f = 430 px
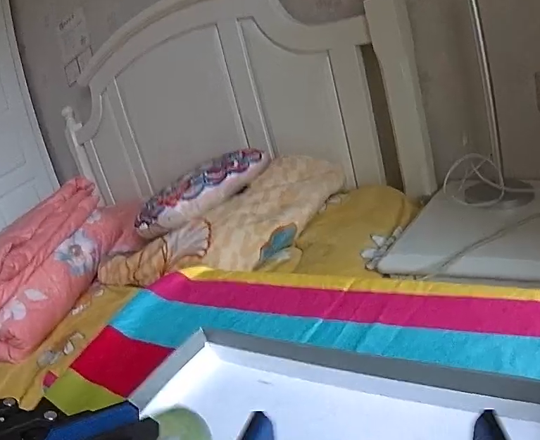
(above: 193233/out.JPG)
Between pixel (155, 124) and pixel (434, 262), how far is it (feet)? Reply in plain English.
That's roughly 3.7 feet.
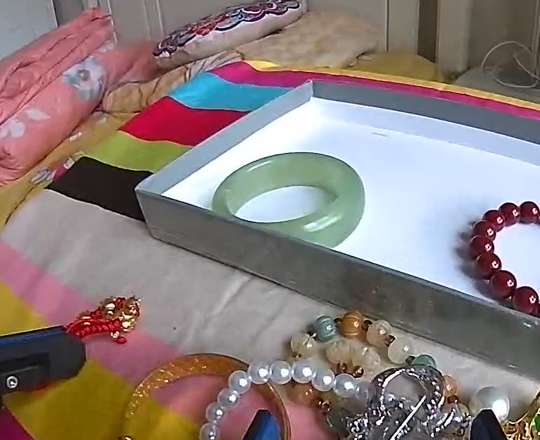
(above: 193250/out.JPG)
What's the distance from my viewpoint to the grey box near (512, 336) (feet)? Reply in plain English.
0.4 feet, roughly.
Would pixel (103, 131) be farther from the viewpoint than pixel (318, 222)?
Yes
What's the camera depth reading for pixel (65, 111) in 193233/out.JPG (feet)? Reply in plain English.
About 6.0 feet.
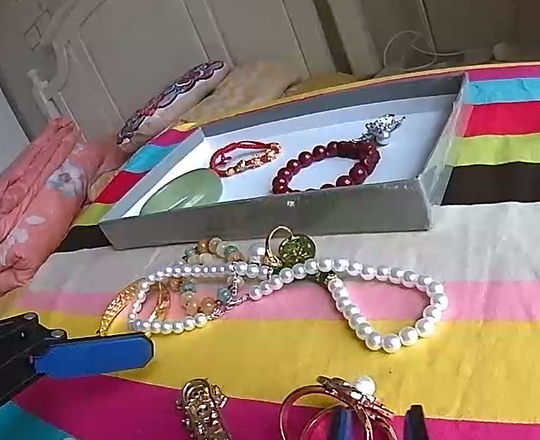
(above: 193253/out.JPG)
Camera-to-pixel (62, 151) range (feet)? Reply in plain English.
Its depth is about 4.2 feet.
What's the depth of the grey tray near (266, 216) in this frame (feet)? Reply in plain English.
That's 0.9 feet.
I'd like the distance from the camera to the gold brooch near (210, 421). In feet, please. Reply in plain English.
The depth is 0.6 feet.
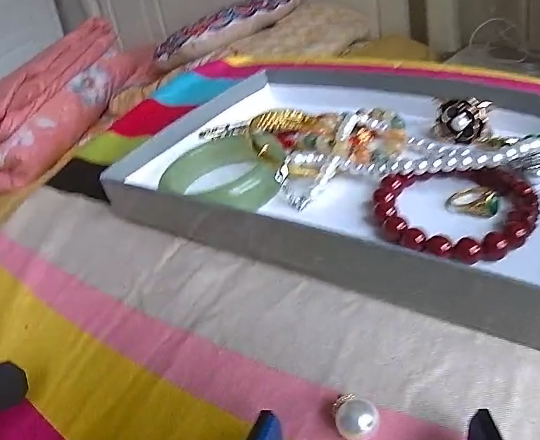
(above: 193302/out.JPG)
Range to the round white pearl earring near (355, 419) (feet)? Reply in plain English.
Depth: 0.4 feet.
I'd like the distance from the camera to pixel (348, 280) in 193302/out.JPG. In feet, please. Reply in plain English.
The depth is 0.6 feet.
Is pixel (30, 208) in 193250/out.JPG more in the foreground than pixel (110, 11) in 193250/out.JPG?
Yes
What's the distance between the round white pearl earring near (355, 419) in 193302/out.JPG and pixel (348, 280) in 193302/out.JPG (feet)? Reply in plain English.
Looks like 0.2 feet.
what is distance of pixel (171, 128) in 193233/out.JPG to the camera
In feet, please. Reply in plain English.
I'd say 4.7 feet.
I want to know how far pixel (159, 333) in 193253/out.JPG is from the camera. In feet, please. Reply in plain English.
About 0.8 feet.
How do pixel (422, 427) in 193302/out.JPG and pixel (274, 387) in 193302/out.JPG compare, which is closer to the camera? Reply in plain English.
Pixel (422, 427) in 193302/out.JPG is closer.
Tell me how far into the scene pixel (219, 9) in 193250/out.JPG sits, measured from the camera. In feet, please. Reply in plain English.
Pixel (219, 9) in 193250/out.JPG sits about 4.2 feet away.
